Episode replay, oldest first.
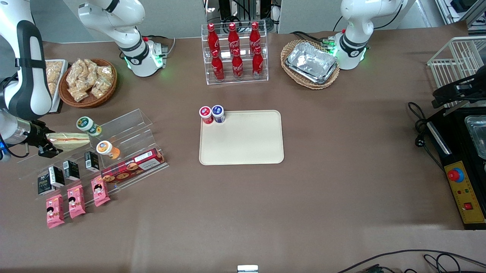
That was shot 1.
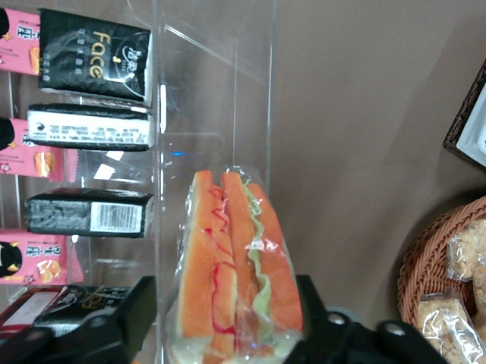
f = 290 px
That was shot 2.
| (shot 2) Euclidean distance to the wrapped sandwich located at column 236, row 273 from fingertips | 3.5 centimeters |
